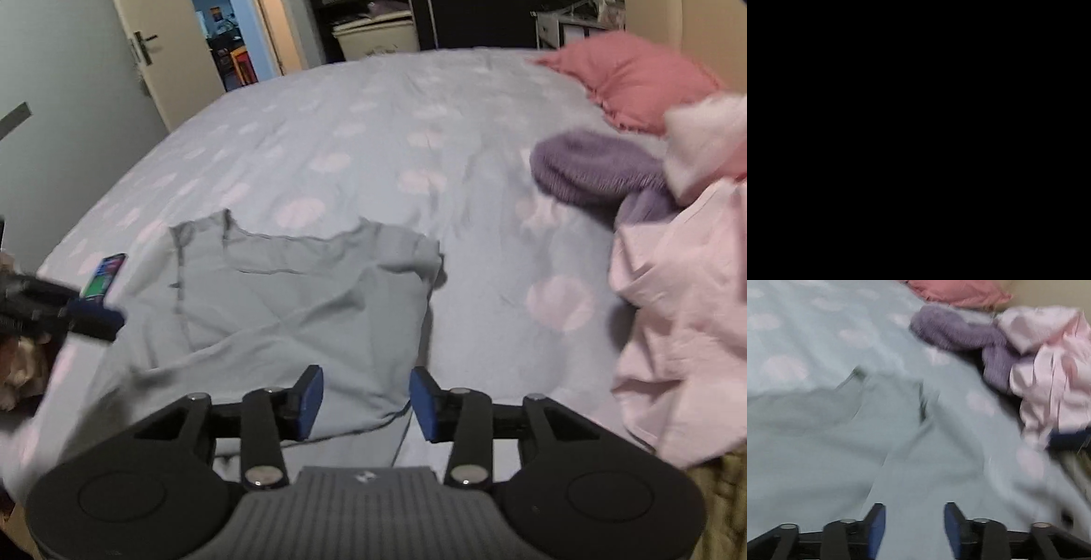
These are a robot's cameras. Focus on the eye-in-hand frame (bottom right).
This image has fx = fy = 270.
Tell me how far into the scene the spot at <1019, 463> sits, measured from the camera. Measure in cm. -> The spot at <1019, 463> sits about 46 centimeters away.
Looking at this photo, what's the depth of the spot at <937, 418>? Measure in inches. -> About 17 inches from the camera.
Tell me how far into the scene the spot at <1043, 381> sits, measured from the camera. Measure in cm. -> 49 centimeters or so.
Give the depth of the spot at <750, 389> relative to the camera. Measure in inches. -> I'd say 12 inches.
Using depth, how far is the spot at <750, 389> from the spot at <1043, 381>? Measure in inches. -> Best guess: 19 inches.
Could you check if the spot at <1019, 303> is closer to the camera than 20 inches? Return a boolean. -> false
